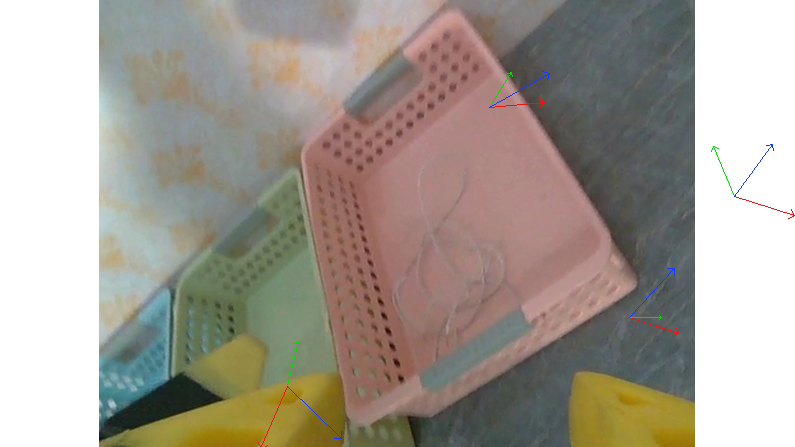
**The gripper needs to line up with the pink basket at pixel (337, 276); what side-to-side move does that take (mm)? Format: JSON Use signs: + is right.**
{"right_mm": -100}

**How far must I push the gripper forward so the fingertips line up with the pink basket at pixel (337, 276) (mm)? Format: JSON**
{"value_mm": 282}

